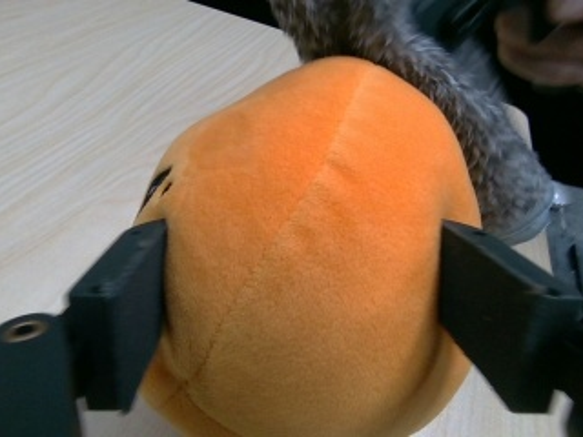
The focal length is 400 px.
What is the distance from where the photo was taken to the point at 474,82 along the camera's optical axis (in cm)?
13.0

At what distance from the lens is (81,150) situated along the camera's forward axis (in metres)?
0.240

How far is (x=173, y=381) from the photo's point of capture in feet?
0.277

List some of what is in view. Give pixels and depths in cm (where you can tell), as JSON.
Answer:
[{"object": "cloth", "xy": [427, 90]}, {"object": "ball", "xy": [308, 237], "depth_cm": 7.8}]

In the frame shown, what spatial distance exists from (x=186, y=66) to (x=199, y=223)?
305 mm

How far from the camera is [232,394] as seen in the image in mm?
79

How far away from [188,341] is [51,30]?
0.390 meters

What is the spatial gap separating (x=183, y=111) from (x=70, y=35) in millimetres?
159

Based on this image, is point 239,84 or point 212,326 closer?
point 212,326

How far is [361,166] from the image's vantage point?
0.274 feet

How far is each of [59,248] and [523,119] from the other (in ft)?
1.369

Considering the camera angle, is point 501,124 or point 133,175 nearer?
point 501,124

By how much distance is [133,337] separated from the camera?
2.76 inches

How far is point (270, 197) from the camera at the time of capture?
0.081 metres

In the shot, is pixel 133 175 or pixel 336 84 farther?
pixel 133 175

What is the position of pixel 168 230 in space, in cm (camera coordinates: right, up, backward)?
(-2.8, -0.3, -8.8)

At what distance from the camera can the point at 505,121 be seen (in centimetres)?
12.7

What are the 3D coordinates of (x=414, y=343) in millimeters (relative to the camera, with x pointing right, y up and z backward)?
(26, -27, -86)
